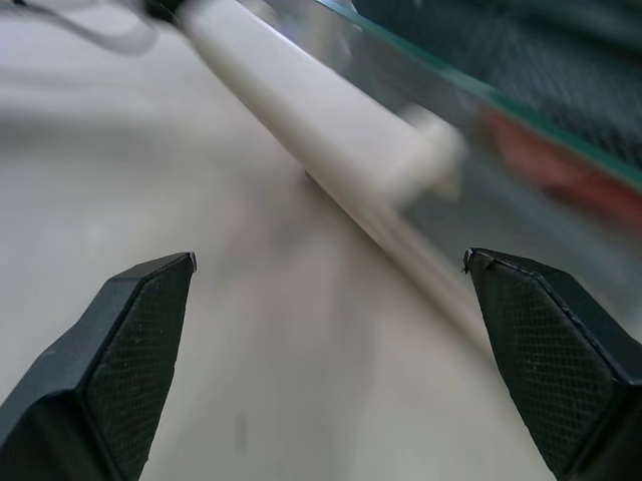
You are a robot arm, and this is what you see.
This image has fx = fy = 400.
What is the depth value of the point at (x=466, y=258)? (Unit: millimeters) Use a full sentence.
The image puts the point at (x=466, y=258) at a depth of 105 millimetres.

The point at (x=502, y=337) is how far from the camera? (Unit: millimeters) Use a full sentence.
The camera sees the point at (x=502, y=337) at a depth of 85 millimetres.

Which is nearer to the camera, would you say: the point at (x=183, y=274) or the point at (x=548, y=427)? Use a full sentence.
Of the point at (x=183, y=274) and the point at (x=548, y=427), the lower depth value goes to the point at (x=548, y=427).

nearer the camera? the point at (x=183, y=264) or the point at (x=575, y=433)
Use a full sentence.
Measured from the camera, the closer of the point at (x=183, y=264) and the point at (x=575, y=433) is the point at (x=575, y=433).

what is distance between the point at (x=183, y=264) and the point at (x=544, y=346)
(Unit: millimeters) Use a full sentence.
Between the point at (x=183, y=264) and the point at (x=544, y=346), the distance is 79 millimetres.

From this vantage point, how far off is the point at (x=544, y=346)? (Unit: millimeters) Use a full sentence.
From the look of it, the point at (x=544, y=346) is 70 millimetres from the camera.

Based on this photo, what's the distance between the point at (x=183, y=274) and the point at (x=575, y=433)? (Unit: millimeters) Use a full sentence.
The point at (x=575, y=433) lies at a distance from the point at (x=183, y=274) of about 84 millimetres.

